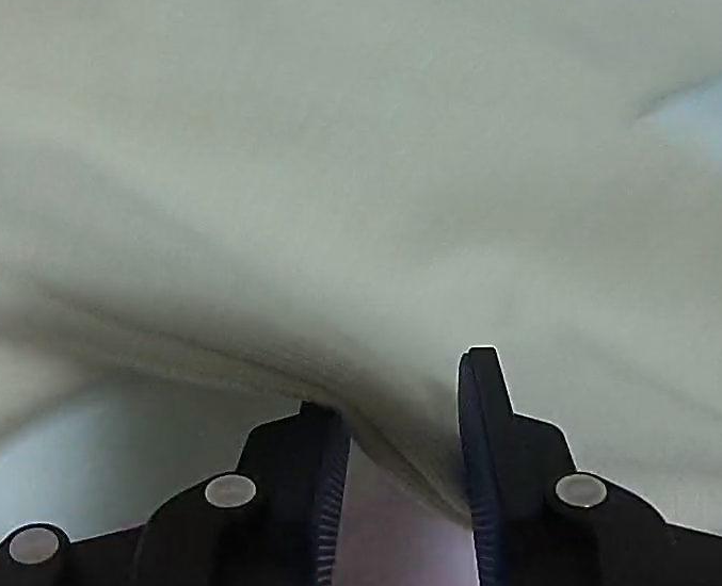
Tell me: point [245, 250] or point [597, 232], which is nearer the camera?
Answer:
point [245, 250]
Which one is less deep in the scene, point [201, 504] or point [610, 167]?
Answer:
point [201, 504]
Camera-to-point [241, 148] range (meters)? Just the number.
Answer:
0.193
